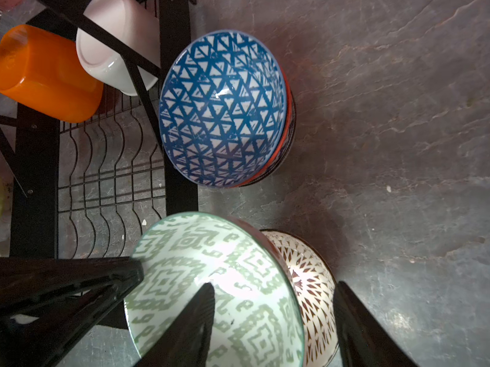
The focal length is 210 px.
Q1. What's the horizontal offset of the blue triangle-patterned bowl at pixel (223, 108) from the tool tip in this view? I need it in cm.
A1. 4.7 cm left.

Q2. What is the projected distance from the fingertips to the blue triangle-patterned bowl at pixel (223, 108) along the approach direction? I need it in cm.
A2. 16.0 cm.

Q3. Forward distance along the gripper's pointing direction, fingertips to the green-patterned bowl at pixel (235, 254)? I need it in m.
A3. 0.054 m.

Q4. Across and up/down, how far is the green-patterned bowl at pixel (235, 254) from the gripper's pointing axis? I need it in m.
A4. 0.026 m left, 0.031 m down.

